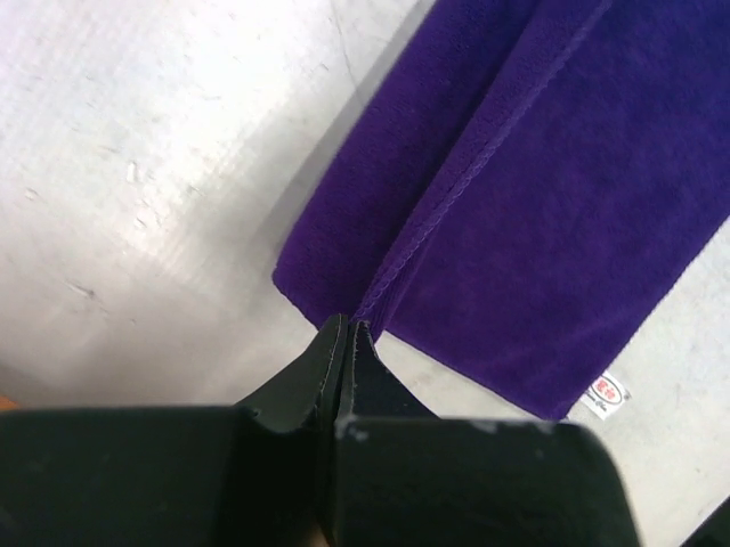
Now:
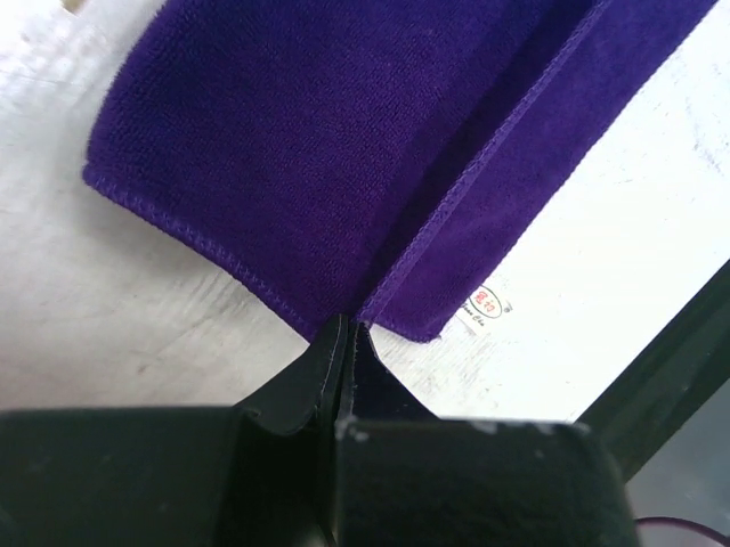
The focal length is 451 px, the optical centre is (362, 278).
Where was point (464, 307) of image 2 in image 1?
[587, 393]
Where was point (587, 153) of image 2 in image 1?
[686, 269]
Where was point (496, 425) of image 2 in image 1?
on the gripper
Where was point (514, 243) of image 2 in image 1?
[627, 341]
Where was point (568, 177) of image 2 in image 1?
[671, 288]
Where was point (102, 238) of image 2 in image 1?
hidden
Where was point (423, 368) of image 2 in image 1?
hidden
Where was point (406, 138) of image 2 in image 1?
[539, 269]
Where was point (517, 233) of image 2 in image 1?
[631, 334]
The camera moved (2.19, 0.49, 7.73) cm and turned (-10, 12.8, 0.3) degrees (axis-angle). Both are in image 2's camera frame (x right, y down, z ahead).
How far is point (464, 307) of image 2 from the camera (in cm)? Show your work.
In image 1: (587, 393)
Lens distortion: small
Without the rotation = (587, 393) rotated by (10, -12.8, -0.3) degrees = (468, 305)
Shift in x = 468 - 464 = 4 px, too small to triangulate
Depth by eye ~ 22.1 cm
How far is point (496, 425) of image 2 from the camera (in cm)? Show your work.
In image 1: it moves with the camera, so can't triangulate
Depth by eye ~ 3.3 cm
